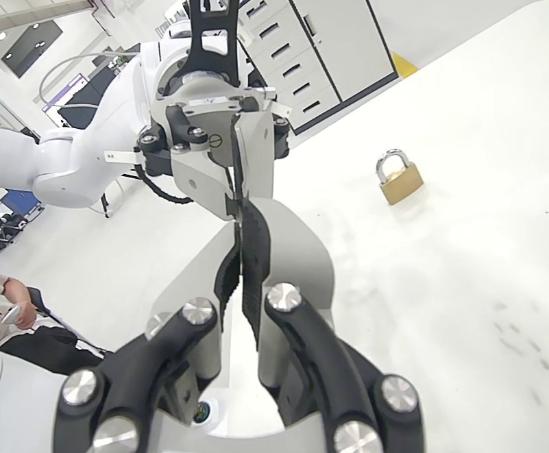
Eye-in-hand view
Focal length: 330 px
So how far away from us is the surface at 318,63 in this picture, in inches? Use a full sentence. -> The surface at 318,63 sits 75.8 in from the camera.
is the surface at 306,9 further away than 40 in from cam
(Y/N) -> Y
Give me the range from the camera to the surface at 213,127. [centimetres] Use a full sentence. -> The surface at 213,127 sits 20.7 cm from the camera.
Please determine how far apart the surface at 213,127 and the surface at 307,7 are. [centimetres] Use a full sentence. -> Measured point to point, the surface at 213,127 and the surface at 307,7 are 191.6 cm apart.
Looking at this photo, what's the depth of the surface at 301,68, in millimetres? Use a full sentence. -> Measured from the camera, the surface at 301,68 is 1918 mm away.
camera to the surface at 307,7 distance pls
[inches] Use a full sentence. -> The estimated depth of the surface at 307,7 from the camera is 68.9 in.
